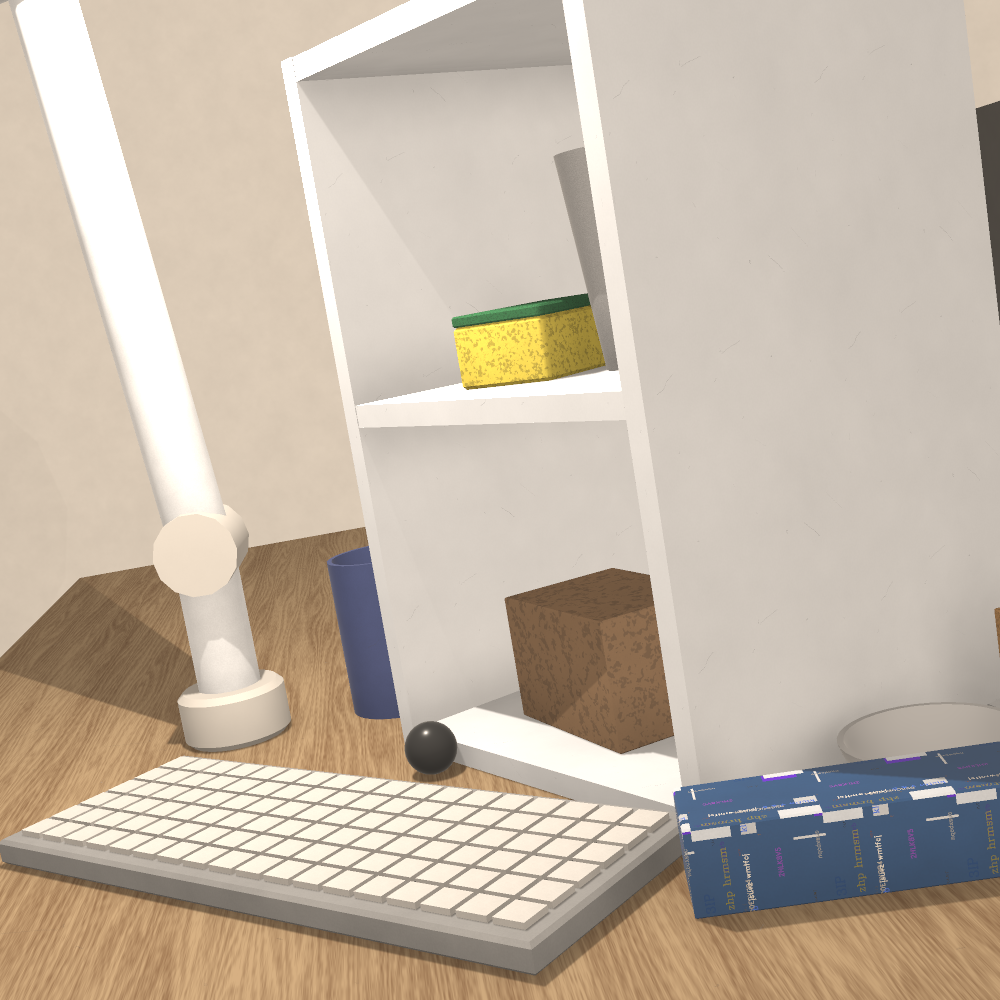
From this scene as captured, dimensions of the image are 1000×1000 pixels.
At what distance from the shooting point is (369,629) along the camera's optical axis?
0.909 meters

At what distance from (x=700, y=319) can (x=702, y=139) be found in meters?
0.079

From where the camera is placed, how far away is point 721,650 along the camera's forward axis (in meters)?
0.644

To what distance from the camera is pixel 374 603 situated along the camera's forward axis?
0.905 meters

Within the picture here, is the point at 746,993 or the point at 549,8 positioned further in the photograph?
the point at 549,8

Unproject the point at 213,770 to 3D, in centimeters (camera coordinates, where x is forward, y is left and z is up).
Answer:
(81.3, 16.3, -15.4)

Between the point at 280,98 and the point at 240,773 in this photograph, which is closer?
the point at 240,773

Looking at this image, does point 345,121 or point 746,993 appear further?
point 345,121

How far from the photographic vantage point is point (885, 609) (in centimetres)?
70.9

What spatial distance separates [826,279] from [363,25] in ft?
0.869

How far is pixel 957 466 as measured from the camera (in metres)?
0.739

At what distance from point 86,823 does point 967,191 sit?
0.570 m

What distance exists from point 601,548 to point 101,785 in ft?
1.133

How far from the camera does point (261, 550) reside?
66.19 inches

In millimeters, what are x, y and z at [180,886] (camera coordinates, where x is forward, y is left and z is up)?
(672, 150, -182)

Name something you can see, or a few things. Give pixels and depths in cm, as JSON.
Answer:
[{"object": "ball", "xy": [430, 747], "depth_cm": 78.3}, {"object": "keyboard", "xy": [363, 855], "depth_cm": 65.0}]

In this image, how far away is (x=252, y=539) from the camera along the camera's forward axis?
3303 mm

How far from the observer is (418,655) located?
2.758 feet
